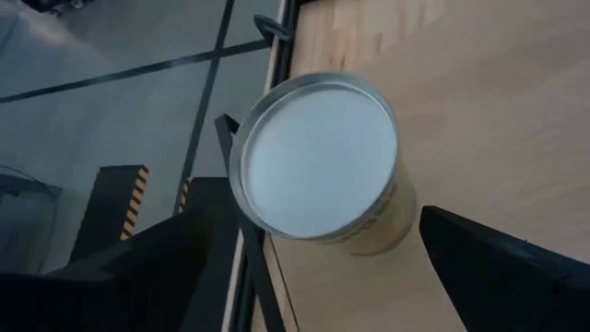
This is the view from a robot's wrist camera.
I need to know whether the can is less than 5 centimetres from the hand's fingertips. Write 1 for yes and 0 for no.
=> 1
